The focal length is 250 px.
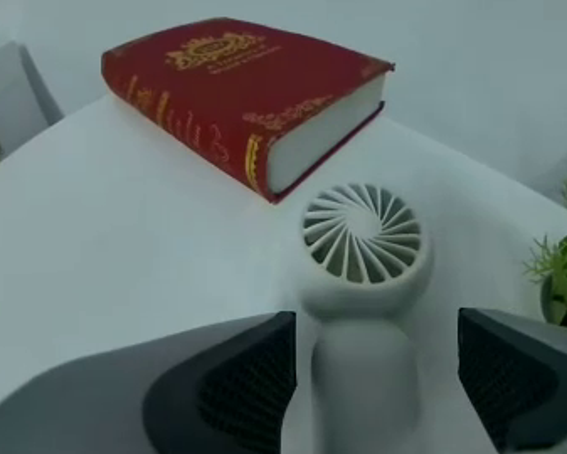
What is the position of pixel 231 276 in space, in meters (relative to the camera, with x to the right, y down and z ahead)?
(-0.032, 0.030, 0.164)

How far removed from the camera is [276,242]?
0.563 feet

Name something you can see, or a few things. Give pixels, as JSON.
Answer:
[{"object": "bench", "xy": [64, 254]}, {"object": "fan", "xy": [362, 237]}]

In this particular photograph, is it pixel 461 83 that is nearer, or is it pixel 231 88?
pixel 231 88

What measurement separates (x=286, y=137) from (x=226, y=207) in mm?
70

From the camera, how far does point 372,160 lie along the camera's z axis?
0.657ft

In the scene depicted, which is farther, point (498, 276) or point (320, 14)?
point (320, 14)

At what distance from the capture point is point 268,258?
16.7 cm

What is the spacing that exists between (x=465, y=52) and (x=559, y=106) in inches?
12.43

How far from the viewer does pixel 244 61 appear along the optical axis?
0.715 feet

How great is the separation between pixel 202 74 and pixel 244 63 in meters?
0.040

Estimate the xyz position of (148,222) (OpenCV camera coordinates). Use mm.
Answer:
(-99, -1, 193)

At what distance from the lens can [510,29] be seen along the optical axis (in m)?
0.249

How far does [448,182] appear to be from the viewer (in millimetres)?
179

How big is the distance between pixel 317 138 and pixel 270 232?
75 mm

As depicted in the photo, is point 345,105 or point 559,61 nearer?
point 345,105

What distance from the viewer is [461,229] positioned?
0.512 feet

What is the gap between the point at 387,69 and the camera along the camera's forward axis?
198mm
